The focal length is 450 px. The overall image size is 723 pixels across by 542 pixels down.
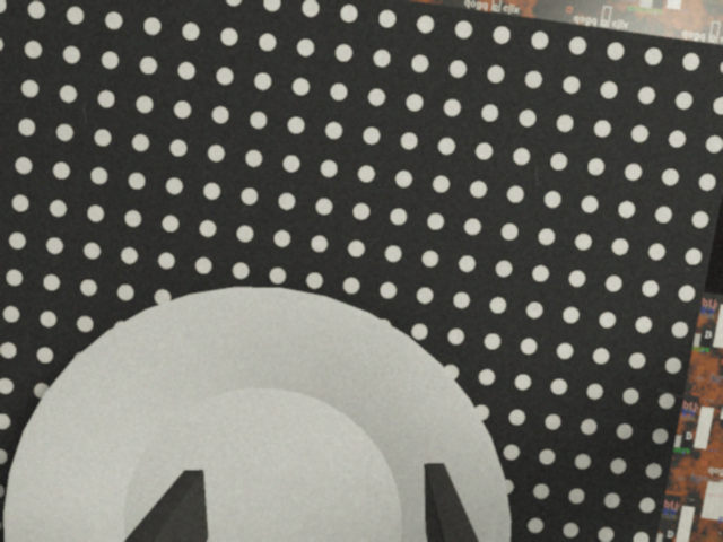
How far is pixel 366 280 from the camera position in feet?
0.809

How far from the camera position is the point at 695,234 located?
245 millimetres

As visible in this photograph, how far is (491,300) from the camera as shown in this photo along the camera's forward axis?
248 mm

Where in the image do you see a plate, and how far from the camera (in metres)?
(260, 425), 0.248 metres

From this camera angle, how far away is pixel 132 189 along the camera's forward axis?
24.3 cm

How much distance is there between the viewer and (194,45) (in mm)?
238

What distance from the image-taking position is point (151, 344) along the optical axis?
0.235 m

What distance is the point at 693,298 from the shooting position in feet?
0.813

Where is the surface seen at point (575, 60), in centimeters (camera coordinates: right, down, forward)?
(11.3, -11.1, 23.9)

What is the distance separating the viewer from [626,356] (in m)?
0.250

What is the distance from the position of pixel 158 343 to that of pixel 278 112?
0.137 meters

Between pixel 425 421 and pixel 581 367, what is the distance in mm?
92

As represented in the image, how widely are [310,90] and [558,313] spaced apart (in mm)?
181

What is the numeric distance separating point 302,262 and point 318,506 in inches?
5.36

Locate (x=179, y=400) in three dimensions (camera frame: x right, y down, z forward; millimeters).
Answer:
(-99, 70, 245)
